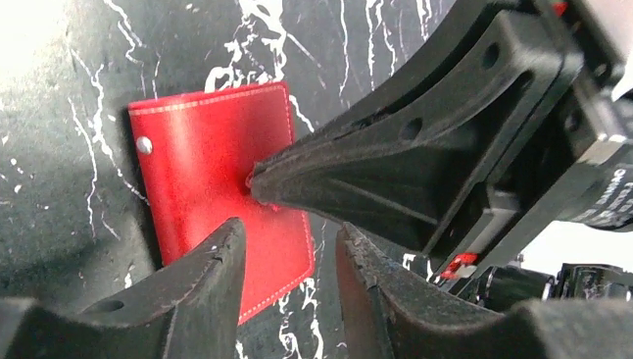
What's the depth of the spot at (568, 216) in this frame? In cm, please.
15.2 centimeters
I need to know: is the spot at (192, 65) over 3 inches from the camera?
Yep
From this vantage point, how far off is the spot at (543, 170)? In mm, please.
135 millimeters
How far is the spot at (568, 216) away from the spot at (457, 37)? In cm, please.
7.4 centimeters
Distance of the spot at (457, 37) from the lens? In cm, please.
13.7 centimeters
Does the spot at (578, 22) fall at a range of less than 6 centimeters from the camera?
Nope
